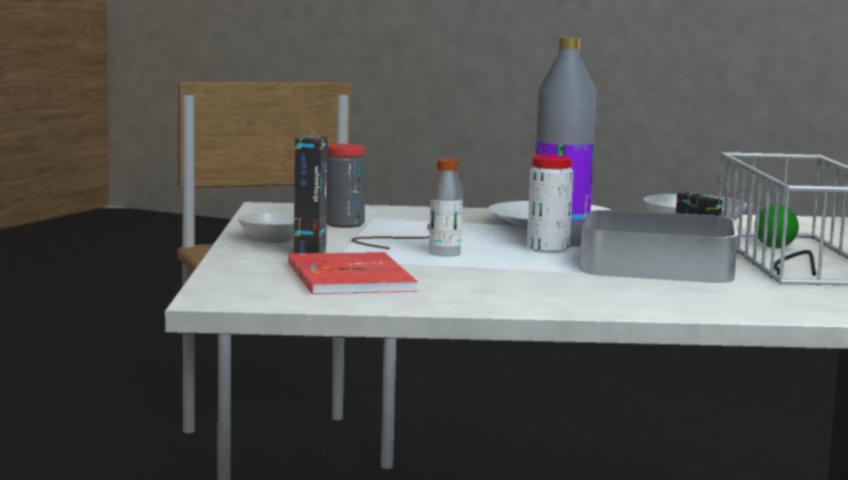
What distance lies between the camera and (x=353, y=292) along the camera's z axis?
5.882ft

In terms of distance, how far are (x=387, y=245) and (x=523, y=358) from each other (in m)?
2.178

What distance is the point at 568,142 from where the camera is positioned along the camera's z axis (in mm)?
2122

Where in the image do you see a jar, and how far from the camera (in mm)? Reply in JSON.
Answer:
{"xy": [550, 203], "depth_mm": 2076}

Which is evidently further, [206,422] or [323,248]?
[206,422]

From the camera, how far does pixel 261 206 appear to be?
2.449 meters

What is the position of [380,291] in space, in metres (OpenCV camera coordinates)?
(-0.055, 0.065, 1.803)

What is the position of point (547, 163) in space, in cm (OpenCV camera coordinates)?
(17.9, -11.1, 206.9)

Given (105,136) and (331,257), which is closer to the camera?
(331,257)

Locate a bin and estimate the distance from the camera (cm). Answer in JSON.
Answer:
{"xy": [659, 248], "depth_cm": 192.3}

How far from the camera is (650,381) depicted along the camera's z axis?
403.5 centimetres

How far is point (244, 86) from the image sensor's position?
337.7 cm

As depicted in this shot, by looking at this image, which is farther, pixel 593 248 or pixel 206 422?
pixel 206 422

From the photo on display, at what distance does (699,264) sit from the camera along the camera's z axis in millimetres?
1917

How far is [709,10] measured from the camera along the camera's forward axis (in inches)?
215.99

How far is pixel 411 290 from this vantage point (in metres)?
1.812

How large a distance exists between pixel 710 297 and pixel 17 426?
7.131 feet

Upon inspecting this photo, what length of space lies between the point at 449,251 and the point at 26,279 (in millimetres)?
3419

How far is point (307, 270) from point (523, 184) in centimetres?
409.9
